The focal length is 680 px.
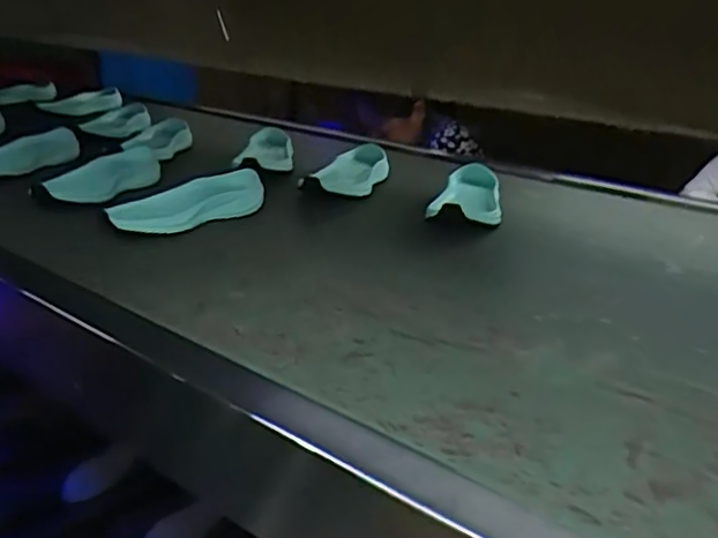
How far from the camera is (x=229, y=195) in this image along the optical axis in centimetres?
78.1

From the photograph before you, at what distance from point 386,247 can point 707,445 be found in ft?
1.287

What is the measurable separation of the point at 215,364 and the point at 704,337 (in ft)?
1.298

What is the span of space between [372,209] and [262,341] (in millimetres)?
388

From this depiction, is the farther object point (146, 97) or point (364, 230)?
point (146, 97)

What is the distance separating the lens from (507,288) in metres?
0.618

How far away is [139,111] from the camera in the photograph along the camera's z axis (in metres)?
1.281

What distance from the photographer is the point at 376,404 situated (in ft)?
1.463

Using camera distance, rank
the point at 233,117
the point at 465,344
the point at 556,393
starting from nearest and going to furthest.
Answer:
the point at 556,393 → the point at 465,344 → the point at 233,117

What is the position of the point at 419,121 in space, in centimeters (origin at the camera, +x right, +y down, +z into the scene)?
(14.8, -36.0, 165.2)

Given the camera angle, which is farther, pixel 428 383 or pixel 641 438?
pixel 428 383

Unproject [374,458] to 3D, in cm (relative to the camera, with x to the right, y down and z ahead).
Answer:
(0.9, 10.8, 38.3)

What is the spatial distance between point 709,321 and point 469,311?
208 millimetres

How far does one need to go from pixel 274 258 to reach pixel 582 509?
430 mm

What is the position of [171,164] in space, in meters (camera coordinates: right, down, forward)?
(-0.299, -0.166, 1.076)

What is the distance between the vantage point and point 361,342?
525 millimetres

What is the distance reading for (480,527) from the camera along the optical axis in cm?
34.4

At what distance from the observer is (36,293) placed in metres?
0.562

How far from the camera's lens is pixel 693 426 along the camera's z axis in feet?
1.434

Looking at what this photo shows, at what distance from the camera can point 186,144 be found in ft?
3.699

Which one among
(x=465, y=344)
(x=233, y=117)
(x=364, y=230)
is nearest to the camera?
(x=465, y=344)

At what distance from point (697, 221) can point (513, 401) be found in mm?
500
